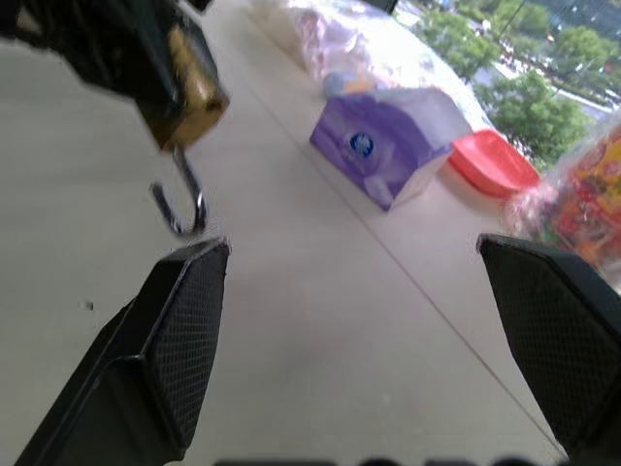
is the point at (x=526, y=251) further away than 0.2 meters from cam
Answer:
no
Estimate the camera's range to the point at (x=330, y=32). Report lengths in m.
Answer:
The point at (x=330, y=32) sits about 0.470 meters away.
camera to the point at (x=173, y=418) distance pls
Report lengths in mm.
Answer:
The depth is 64 millimeters.
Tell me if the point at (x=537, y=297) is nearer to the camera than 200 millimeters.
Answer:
yes
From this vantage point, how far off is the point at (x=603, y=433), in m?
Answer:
About 0.060 meters.
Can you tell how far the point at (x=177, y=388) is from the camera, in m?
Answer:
I'd say 0.066 meters.
